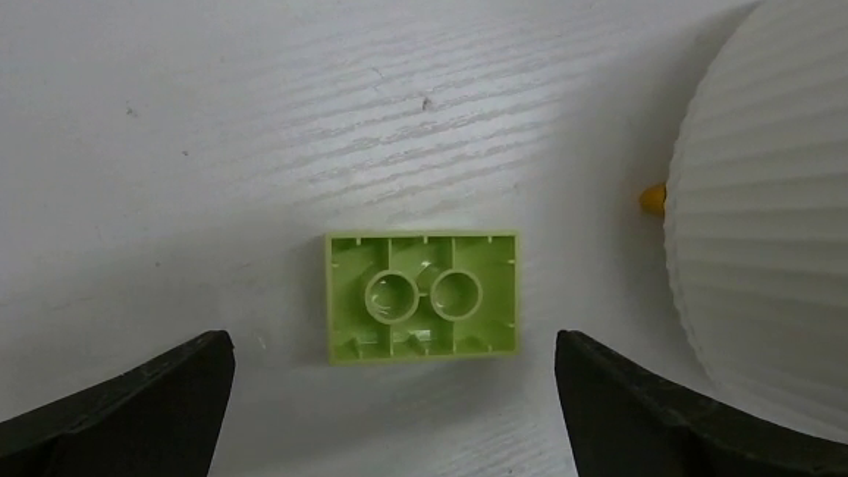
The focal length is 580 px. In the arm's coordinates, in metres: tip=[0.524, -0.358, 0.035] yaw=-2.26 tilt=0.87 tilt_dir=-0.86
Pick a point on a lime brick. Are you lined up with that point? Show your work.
Lime brick: at (420, 295)
Spot straight below the gripper: (389, 343)
Offset right in the picture ≈ 0.006 m
Offset up in the picture ≈ 0.014 m
Picture right, in the arm's axes = (cos(yaw), sin(yaw)) = (cos(-2.26), sin(-2.26)) = (-0.636, -0.772)
Picture up, in the arm's axes = (-sin(yaw), cos(yaw)) = (0.772, -0.636)
Move = offset right · picture right + offset up · picture up = 0.006 · (-0.636, -0.772) + 0.014 · (0.772, -0.636) = (0.007, -0.014) m
Goal = tip + move = (0.524, -0.358) + (0.007, -0.014) = (0.531, -0.372) m
Length of the move = √(0.007² + (-0.014)²) = 0.016 m
Lined up (within 0.02 m)? 0.016 < 0.02, so yes
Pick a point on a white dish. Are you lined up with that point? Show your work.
White dish: at (790, 215)
Spot straight below the gripper: (389, 343)
Offset right in the picture ≈ 0.069 m
Offset up in the picture ≈ 0.030 m
Picture right, in the arm's axes = (cos(yaw), sin(yaw)) = (cos(-2.26), sin(-2.26)) = (-0.636, -0.772)
Picture up, in the arm's axes = (-sin(yaw), cos(yaw)) = (0.772, -0.636)
Move = offset right · picture right + offset up · picture up = 0.069 · (-0.636, -0.772) + 0.030 · (0.772, -0.636) = (-0.021, -0.072) m
Goal = tip + move = (0.524, -0.358) + (-0.021, -0.072) = (0.503, -0.430) m
Length of the move = √((-0.021)² + (-0.072)²) = 0.075 m
Lined up (within 0.02 m)? 0.075 ≥ 0.02, so no
